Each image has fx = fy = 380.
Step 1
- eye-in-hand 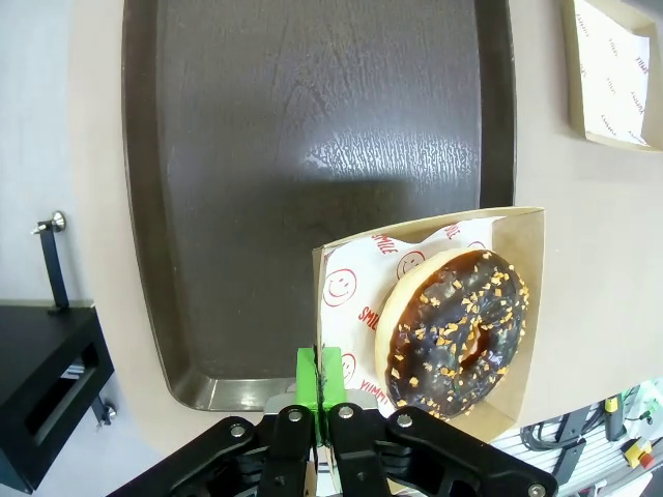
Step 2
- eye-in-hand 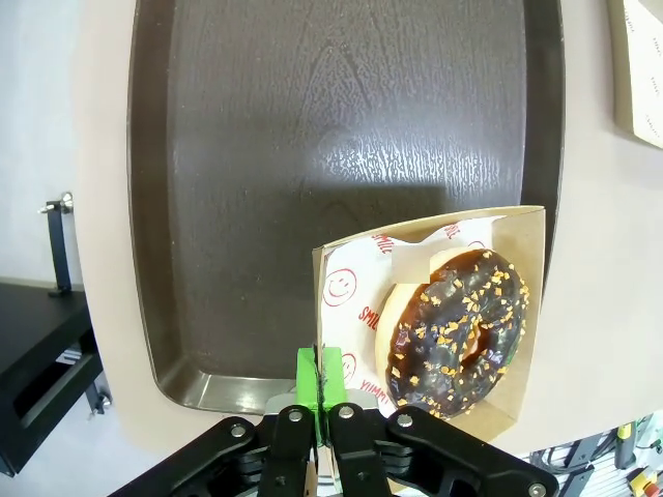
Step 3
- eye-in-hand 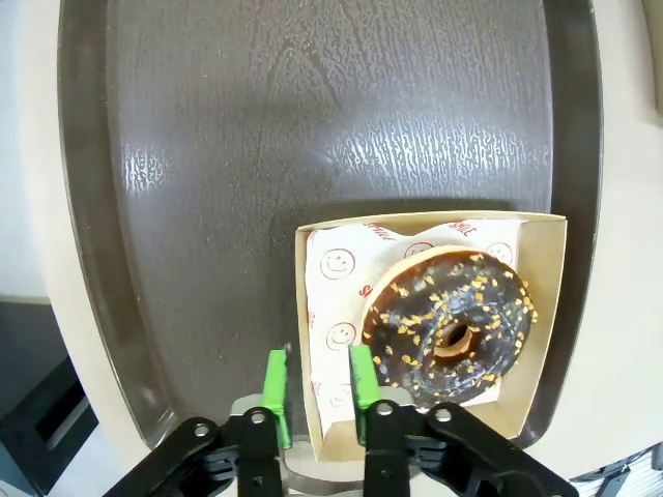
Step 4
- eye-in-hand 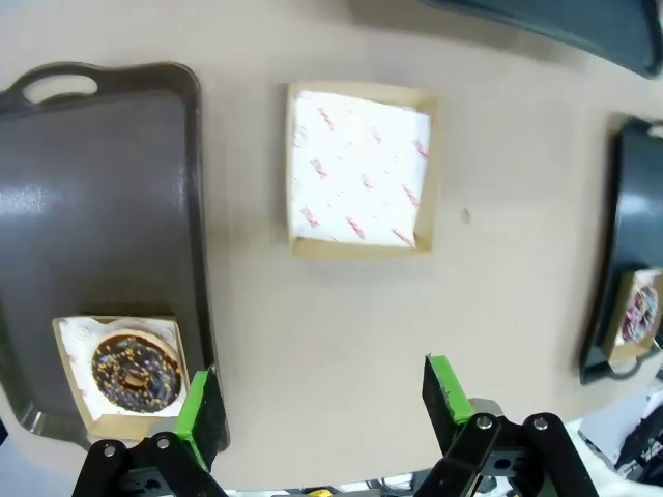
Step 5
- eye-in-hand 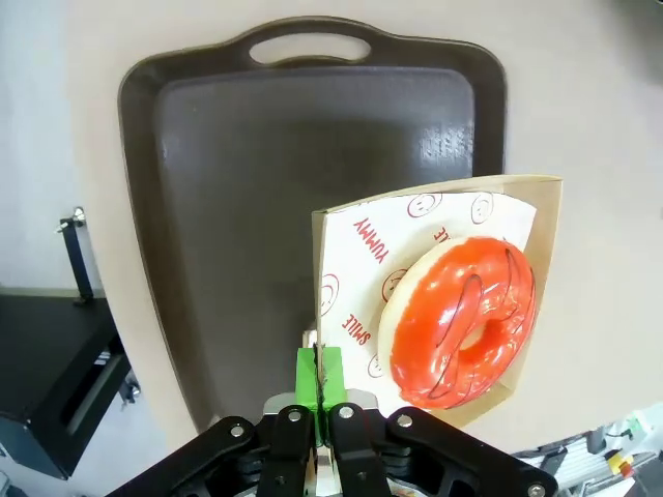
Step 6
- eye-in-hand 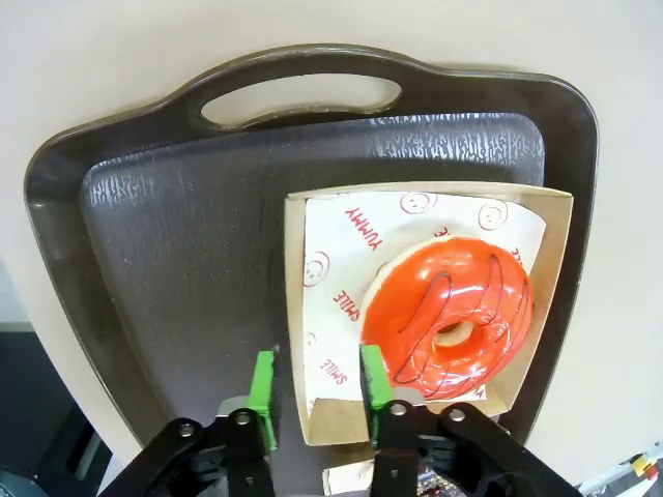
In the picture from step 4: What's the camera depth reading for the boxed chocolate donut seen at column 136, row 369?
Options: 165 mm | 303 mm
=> 303 mm
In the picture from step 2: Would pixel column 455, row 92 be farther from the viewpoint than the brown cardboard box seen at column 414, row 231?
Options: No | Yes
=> Yes
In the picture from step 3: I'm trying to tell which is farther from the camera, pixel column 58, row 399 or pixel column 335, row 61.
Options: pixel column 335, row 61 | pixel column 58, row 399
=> pixel column 58, row 399
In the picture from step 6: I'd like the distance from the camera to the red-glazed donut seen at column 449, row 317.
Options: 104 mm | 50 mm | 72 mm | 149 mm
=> 149 mm
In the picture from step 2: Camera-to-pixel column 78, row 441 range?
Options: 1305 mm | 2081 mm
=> 1305 mm
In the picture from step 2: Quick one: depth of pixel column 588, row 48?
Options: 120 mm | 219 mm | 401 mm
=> 219 mm
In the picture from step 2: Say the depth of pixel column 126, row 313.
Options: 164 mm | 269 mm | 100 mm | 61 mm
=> 269 mm
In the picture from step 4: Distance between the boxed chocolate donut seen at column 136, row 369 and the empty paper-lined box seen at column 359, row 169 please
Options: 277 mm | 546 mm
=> 277 mm
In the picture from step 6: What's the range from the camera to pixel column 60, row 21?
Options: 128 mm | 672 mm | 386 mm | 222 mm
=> 128 mm
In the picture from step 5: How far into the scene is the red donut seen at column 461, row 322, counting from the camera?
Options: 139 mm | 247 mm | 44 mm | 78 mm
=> 139 mm
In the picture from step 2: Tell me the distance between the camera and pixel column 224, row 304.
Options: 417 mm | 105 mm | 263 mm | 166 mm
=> 263 mm
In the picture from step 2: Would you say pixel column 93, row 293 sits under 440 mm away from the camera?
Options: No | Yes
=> Yes
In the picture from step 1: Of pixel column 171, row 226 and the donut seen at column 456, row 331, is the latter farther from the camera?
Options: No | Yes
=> No
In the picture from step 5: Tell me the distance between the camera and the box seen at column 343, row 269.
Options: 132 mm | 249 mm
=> 132 mm
